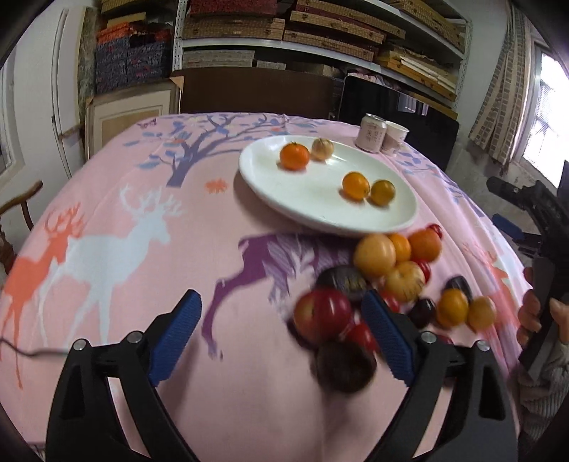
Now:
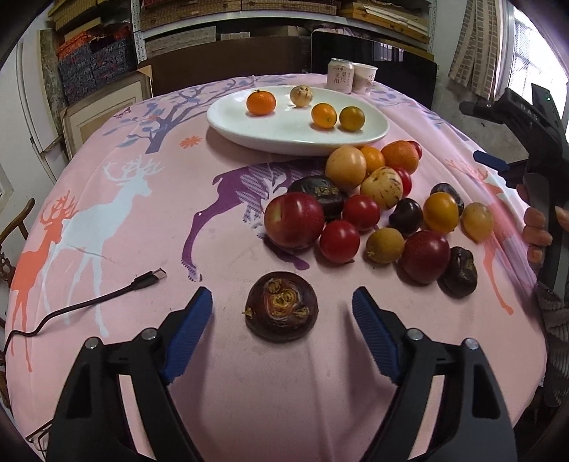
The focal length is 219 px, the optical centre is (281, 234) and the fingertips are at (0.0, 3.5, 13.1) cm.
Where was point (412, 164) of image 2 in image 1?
[434, 256]
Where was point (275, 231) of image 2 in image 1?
[304, 326]
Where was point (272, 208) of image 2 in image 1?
[304, 303]
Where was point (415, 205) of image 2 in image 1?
[431, 304]
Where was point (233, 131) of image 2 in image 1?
[265, 192]
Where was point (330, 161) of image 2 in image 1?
[361, 250]
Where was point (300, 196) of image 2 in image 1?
[332, 294]
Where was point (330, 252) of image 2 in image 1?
[352, 347]
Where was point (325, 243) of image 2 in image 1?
[350, 341]
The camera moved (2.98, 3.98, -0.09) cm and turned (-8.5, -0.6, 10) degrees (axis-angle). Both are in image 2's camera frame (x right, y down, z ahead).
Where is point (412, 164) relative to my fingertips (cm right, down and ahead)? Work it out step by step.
Same point in image 1: (434, 256)
Lens distortion: too large to triangulate
Depth ≈ 19.4 cm
Right of the camera ≈ 14.0 cm
Down from the camera ≈ -7.4 cm
From the fingertips = (right, down, depth) - fingertips = (14.0, -7.4, 19.4) - (0.0, 3.5, 13.1) = (14.0, -10.9, 6.3) cm
Would closing now pinch that exact spot? no
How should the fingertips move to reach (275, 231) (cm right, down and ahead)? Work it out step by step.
Same point in image 1: (304, 326)
Lens distortion: too large to triangulate
Depth ≈ 14.3 cm
Right of the camera = (x - centre x) * depth / focal length = (275 - 281) * 14.3 / 219 = -0.4 cm
Down from the camera = (y - centre y) * depth / focal length = (231 - 234) * 14.3 / 219 = -0.2 cm
From the fingertips = (right, down, depth) - fingertips = (-0.4, -0.2, 14.3) - (0.0, 3.5, 13.1) = (-0.4, -3.7, 1.2) cm
Would closing now pinch that exact spot? no
